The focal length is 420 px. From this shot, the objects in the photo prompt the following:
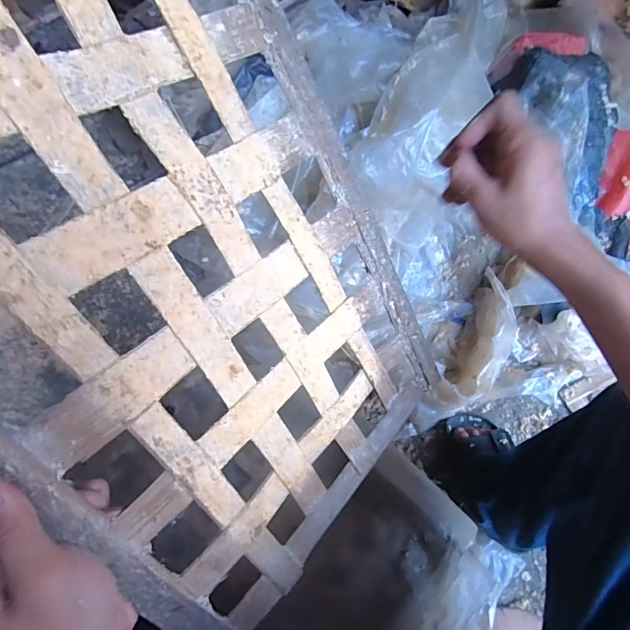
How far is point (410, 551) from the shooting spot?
55.9cm

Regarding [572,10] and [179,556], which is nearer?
[179,556]

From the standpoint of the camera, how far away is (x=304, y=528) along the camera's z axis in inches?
13.49

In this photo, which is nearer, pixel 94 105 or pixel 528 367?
pixel 94 105

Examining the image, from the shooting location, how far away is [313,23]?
3.003 ft

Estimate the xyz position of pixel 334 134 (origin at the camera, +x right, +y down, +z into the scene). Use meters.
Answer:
(0.019, -0.145, 0.356)

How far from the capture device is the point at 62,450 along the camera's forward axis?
24.3 centimetres

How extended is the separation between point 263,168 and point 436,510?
51.3cm

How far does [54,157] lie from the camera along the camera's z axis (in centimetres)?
25.2

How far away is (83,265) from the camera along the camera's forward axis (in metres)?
0.255

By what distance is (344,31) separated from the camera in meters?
0.908

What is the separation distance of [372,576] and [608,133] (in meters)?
0.850

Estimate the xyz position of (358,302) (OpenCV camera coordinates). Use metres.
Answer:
(0.042, -0.010, 0.382)

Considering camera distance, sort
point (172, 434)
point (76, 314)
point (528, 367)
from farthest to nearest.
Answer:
1. point (528, 367)
2. point (172, 434)
3. point (76, 314)

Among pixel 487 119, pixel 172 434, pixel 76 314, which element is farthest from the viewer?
pixel 487 119

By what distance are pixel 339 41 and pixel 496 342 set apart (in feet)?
2.190

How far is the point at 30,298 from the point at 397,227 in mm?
714

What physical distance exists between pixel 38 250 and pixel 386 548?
554mm

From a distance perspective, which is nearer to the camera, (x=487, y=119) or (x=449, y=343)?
(x=487, y=119)

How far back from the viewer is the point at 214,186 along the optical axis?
29.8cm

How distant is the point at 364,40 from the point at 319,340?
0.788 m

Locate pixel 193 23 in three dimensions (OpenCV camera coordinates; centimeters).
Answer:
(-7.5, -18.5, 29.8)

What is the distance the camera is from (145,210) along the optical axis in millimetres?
275
